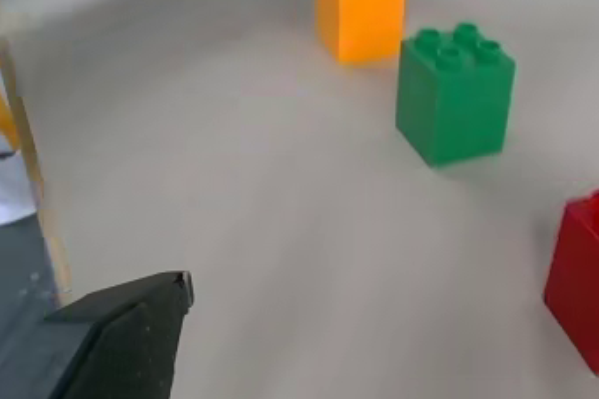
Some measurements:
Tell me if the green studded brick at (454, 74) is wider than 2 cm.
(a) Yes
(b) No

a

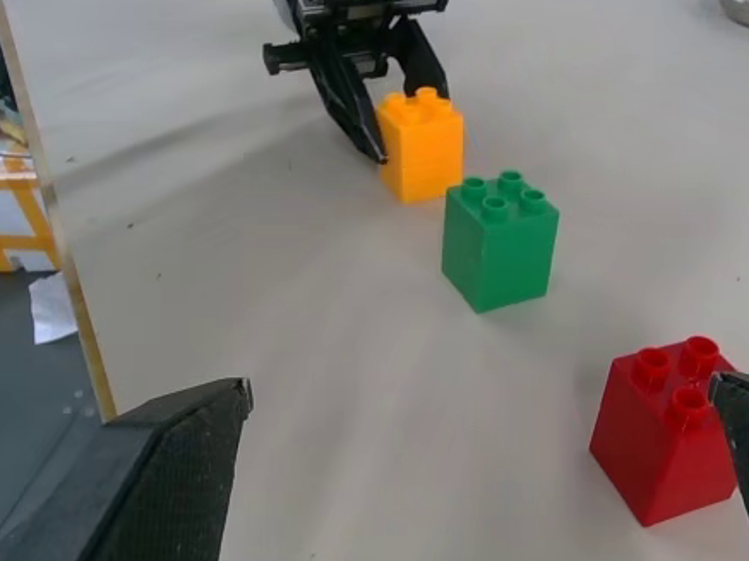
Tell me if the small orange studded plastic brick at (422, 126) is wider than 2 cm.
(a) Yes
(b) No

a

